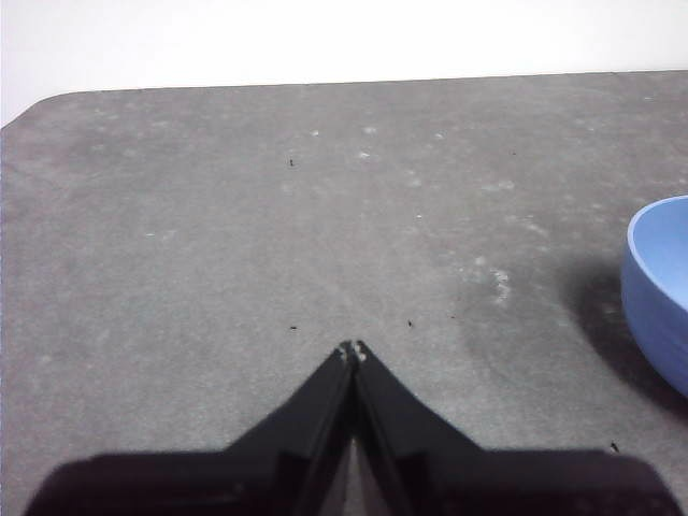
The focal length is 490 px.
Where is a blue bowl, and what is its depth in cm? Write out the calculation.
Pixel: (656, 260)
Endpoints: (654, 203), (654, 367)
Size in the image = 367 − 203 = 164 px
Physical size ≈ 9.3 cm
Distance from the camera = focal length × physical size ÷ size in the image = 490 × 9.3 ÷ 164 = 27.8 cm
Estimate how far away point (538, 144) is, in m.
0.54
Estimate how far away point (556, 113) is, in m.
0.62
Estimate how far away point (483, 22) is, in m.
0.71
